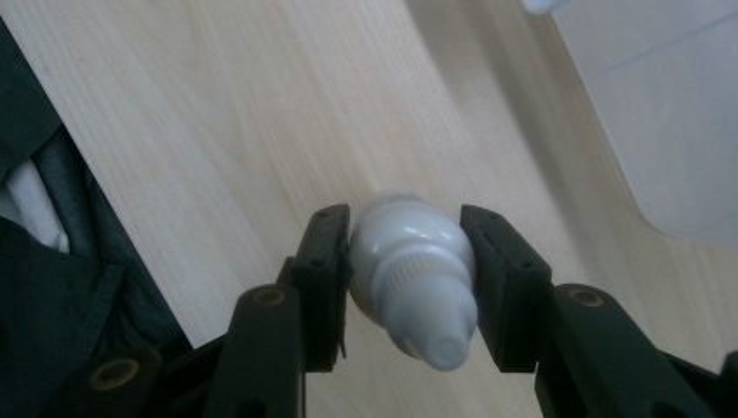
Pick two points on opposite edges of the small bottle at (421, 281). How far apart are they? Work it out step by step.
Physical span ≈ 2.6 cm
Opposite edges: (352, 281), (470, 281)
Span in the image = 470 - 352 = 118 px
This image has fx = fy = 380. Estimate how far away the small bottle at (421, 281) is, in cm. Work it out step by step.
Depth = focal length × physical span / span in the image = 380 × 2.6 / 118 = 8.4 cm
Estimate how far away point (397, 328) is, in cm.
7.1
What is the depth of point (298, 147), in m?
0.169
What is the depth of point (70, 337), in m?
0.250
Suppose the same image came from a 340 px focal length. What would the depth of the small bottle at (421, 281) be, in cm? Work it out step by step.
Depth = focal length × physical span / span in the image = 340 × 2.6 / 118 = 7.5 cm
